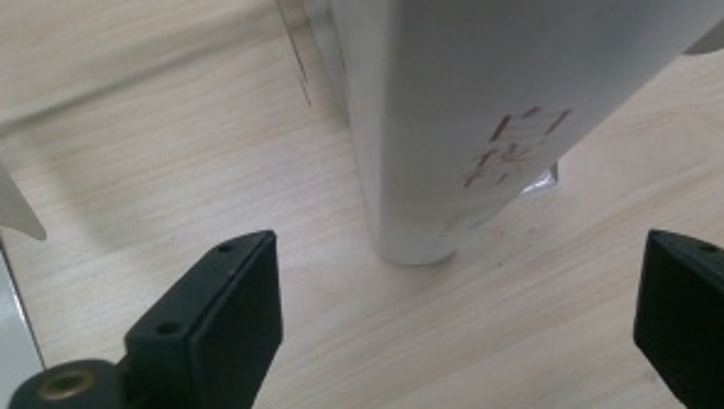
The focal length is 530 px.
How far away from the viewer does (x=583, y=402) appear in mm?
224

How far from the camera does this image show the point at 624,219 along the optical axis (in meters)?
0.243

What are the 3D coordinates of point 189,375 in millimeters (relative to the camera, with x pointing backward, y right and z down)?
(-68, -22, 22)

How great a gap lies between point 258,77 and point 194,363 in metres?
0.207

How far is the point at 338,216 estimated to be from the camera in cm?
24.2

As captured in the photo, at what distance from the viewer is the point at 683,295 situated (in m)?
0.083

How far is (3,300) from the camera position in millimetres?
232

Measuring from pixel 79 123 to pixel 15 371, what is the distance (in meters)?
0.109

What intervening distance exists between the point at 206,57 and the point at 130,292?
0.113 m

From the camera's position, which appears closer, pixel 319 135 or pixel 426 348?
pixel 426 348

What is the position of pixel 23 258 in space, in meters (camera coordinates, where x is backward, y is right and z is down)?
(-0.237, -0.145, 0.023)

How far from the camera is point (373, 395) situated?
225mm

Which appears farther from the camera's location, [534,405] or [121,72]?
[121,72]

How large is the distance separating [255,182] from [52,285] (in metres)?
0.096

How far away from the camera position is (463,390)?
225mm

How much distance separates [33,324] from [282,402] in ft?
0.361

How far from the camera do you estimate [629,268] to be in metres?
0.237

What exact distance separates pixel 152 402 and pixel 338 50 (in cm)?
21.6

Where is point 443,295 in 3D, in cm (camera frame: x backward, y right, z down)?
(-23.4, 3.7, 4.1)

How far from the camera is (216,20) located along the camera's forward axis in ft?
0.863
